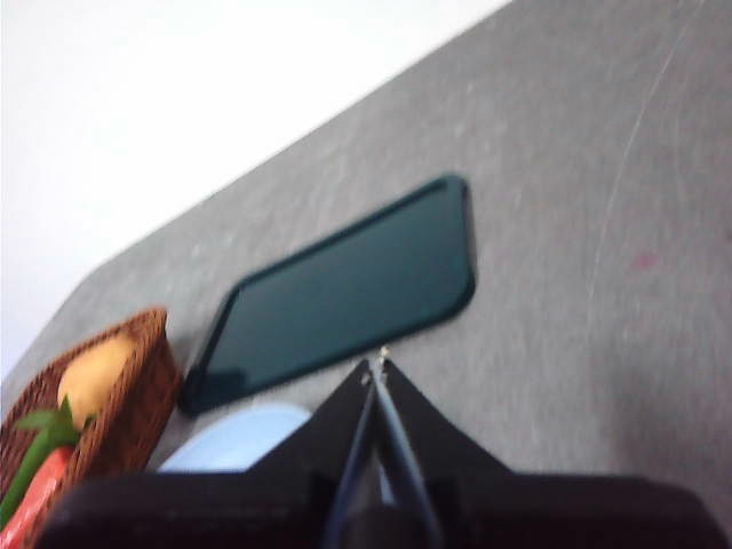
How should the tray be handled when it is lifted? Grip its rim and keep it level
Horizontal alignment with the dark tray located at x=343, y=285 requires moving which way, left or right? From what I can see, left.
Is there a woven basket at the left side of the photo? Yes, a brown woven basket is visible at the left side.
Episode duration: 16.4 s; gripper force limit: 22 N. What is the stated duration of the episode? The stated duration of the episode is 16.4 s.
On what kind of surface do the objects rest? A grey, fabric-like surface
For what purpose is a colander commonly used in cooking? Draining liquid from food
